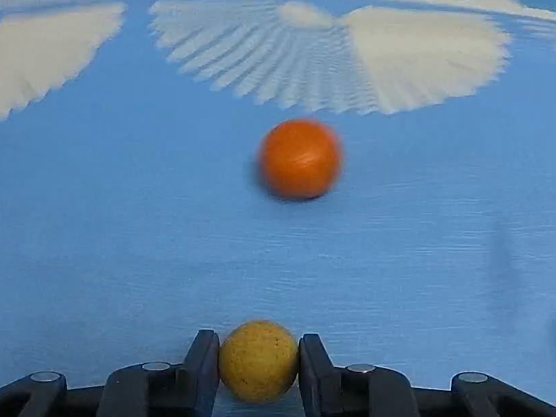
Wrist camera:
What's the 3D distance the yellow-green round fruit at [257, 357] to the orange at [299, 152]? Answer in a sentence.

Taking depth into account, the yellow-green round fruit at [257, 357] and the orange at [299, 152] are 11.9 cm apart.

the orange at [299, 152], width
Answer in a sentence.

The real-world width of the orange at [299, 152] is close to 3.7 cm.

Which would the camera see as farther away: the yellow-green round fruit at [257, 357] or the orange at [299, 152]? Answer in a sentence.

Looking at the yellow-green round fruit at [257, 357] and the orange at [299, 152], the one further back is the orange.

